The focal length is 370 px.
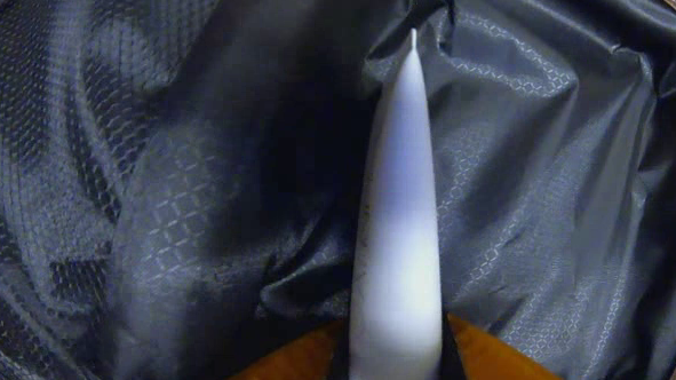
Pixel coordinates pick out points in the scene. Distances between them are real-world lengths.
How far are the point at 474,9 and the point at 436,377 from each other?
0.193m

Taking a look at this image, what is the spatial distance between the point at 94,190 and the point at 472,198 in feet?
0.491

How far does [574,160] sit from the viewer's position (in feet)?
0.520

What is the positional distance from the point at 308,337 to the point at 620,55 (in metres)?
0.247

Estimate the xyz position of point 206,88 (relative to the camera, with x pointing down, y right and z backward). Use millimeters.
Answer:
(-31, -38, -93)

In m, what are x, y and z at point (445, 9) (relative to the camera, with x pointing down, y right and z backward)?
(-0.105, 0.051, -0.158)

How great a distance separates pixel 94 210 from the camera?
0.324 feet

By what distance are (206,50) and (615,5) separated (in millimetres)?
211

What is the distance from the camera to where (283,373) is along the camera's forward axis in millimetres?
99

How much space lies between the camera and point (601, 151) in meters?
0.158

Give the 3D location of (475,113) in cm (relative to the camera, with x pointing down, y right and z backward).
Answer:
(-4.0, 6.3, -15.7)

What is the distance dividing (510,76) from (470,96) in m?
0.031

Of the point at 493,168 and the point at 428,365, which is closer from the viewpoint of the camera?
the point at 428,365

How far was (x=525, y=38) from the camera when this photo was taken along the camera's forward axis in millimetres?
164

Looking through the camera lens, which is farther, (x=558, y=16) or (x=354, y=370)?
(x=558, y=16)

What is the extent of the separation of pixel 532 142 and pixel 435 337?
0.375ft

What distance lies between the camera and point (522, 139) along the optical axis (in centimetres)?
15.6

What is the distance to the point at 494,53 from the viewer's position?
0.163m

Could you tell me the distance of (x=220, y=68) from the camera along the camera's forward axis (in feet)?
0.304

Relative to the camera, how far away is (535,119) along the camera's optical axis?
6.24 inches
